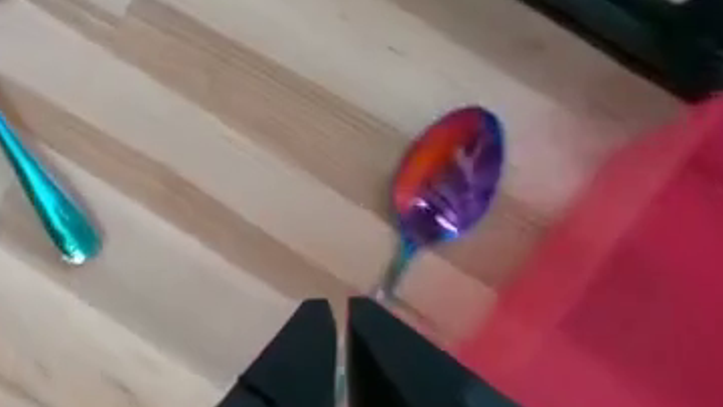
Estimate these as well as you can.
point (220, 381) distance to camera: 24.9 cm
point (242, 204) distance to camera: 24.9 cm
point (25, 309) distance to camera: 24.3 cm
